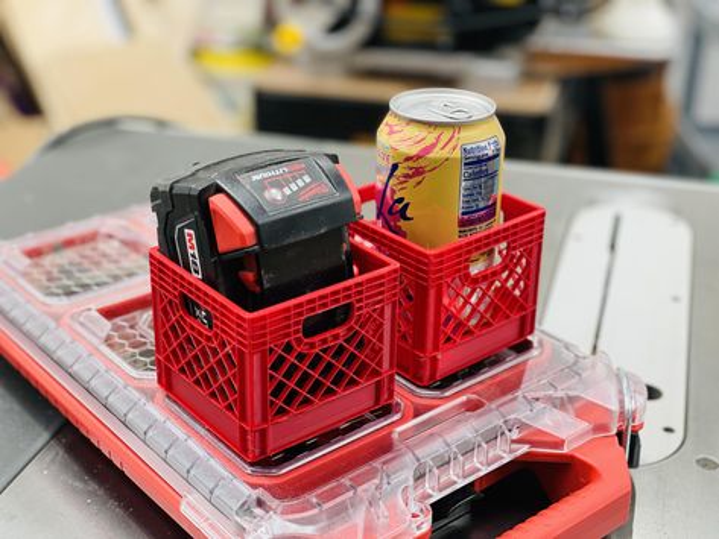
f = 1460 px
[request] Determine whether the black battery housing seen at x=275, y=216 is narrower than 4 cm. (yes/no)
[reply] no
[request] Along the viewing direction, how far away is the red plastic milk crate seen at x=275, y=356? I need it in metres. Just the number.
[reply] 0.688
